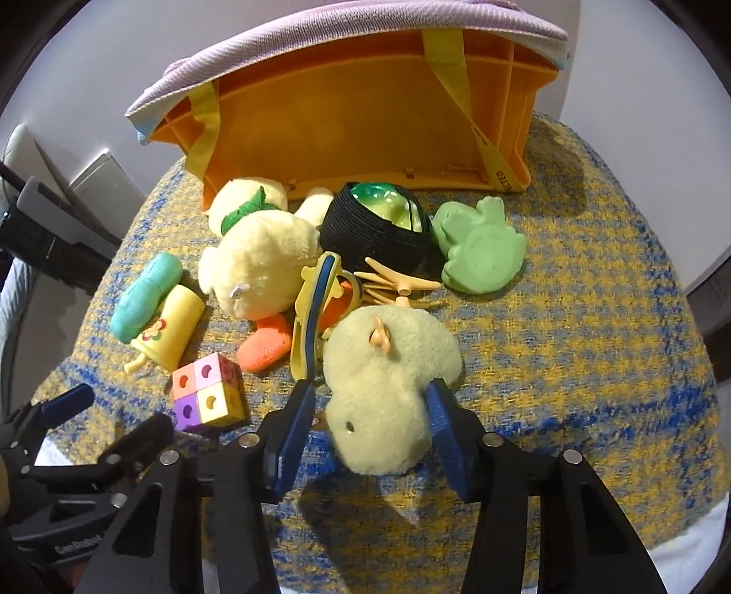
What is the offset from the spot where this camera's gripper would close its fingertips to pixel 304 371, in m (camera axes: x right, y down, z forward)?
(-0.031, -0.006, 0.006)

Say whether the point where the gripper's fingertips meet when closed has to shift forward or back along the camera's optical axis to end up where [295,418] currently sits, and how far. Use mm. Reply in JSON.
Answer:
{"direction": "back", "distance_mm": 40}

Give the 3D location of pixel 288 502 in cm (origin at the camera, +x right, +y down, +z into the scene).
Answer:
(-4.2, 10.6, 12.3)

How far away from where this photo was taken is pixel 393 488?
0.391 feet

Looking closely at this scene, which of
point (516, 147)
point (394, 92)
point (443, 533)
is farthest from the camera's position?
point (516, 147)

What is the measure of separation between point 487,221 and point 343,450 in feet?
0.440

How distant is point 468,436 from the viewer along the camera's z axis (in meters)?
0.079

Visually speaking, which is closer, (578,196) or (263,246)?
(263,246)

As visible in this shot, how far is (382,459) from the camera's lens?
102 millimetres

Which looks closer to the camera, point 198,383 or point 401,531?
point 401,531

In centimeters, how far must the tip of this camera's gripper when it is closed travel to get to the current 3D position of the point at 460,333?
5.8

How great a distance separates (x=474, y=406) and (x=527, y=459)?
6.1 centimetres

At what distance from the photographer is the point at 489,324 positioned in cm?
14.4

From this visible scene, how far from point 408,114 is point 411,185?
2.14 inches

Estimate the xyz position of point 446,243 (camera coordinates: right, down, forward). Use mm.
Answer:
(43, -35, 141)

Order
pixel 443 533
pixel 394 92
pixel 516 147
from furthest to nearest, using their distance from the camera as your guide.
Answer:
pixel 516 147
pixel 394 92
pixel 443 533

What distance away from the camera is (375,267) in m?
0.139

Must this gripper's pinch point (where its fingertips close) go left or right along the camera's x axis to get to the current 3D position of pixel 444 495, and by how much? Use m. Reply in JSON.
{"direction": "right", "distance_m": 0.038}

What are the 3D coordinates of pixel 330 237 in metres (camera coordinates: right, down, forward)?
(-0.018, -0.038, 0.143)

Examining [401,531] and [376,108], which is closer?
[401,531]

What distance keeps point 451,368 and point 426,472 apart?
5.4cm

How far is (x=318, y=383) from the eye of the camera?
14.6 cm

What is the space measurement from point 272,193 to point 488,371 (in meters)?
0.177

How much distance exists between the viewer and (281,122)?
0.484 feet

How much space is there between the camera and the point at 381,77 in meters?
0.116

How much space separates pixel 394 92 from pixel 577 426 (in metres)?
0.214

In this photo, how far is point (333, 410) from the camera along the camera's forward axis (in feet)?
0.372
